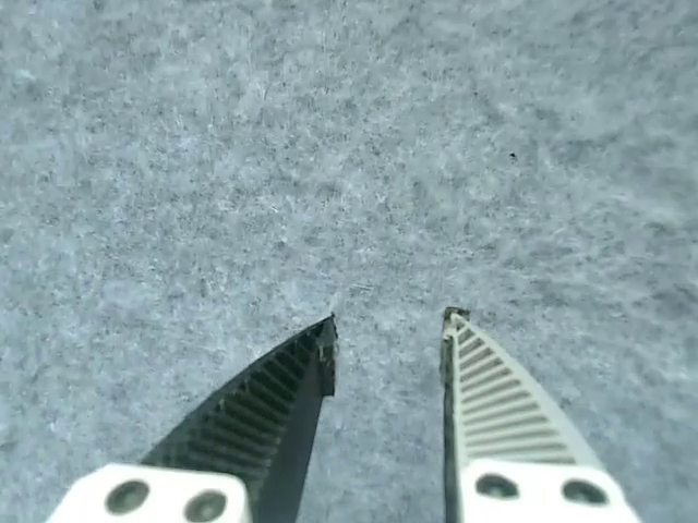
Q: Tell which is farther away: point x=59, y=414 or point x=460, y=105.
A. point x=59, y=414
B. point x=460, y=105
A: A. point x=59, y=414
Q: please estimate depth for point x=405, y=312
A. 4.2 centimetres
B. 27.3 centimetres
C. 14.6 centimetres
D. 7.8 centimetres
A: C. 14.6 centimetres
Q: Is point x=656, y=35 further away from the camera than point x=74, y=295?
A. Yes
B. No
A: B. No
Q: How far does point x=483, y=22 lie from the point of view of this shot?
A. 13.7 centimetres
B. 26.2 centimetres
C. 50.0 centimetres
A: A. 13.7 centimetres
